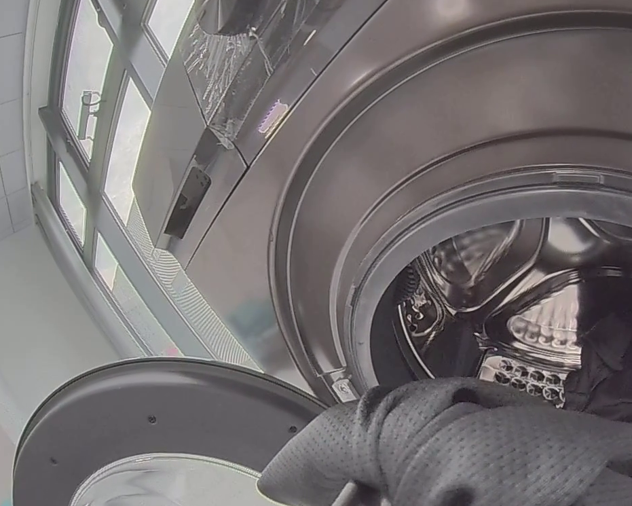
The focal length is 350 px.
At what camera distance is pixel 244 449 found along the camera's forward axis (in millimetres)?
300

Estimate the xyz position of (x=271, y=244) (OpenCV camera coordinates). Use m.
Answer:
(-0.035, -0.006, 0.277)

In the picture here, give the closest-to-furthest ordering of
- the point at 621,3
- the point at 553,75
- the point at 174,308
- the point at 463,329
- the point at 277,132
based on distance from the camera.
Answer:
1. the point at 621,3
2. the point at 553,75
3. the point at 277,132
4. the point at 463,329
5. the point at 174,308

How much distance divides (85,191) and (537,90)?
3.401m

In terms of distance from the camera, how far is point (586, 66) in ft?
0.337

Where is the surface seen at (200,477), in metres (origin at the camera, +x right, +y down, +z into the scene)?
(-0.113, 0.198, 0.287)

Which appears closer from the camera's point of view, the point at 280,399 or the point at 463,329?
the point at 280,399

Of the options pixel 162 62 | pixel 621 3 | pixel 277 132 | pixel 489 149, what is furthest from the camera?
pixel 162 62

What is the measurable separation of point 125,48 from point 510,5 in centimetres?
189.8

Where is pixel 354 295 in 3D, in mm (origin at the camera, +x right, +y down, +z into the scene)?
(26, 29, 244)

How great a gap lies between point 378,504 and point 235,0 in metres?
0.225

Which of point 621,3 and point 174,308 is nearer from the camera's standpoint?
point 621,3

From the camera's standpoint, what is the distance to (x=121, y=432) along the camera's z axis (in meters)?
0.294

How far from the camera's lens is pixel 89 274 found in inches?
138.11

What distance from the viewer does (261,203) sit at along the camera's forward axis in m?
0.257

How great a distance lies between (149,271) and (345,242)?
8.346ft

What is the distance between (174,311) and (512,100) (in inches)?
104.64

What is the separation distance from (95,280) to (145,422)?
3.867 meters

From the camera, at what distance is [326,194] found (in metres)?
0.224

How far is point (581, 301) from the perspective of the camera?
39.5 cm

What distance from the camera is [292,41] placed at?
174mm

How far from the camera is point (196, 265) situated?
372 mm

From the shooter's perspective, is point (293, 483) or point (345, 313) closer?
point (293, 483)
